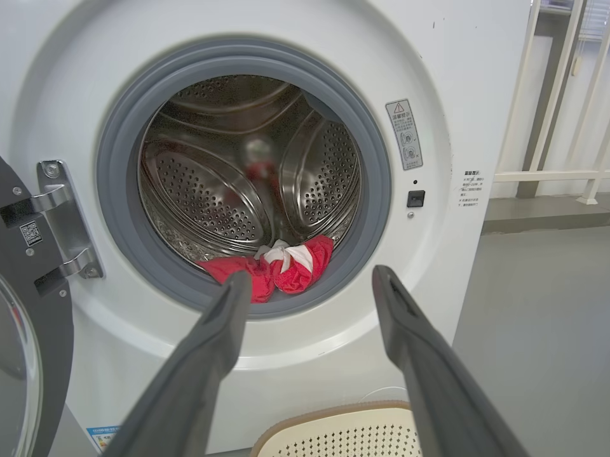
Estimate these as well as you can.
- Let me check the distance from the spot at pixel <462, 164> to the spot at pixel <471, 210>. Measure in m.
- approximately 0.063 m
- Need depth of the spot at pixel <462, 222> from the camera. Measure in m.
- approximately 0.373 m
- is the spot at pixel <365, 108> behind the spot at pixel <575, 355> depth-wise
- no
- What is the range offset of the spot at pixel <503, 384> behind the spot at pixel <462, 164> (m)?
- approximately 0.294 m
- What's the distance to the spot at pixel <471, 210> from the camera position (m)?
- approximately 0.368 m
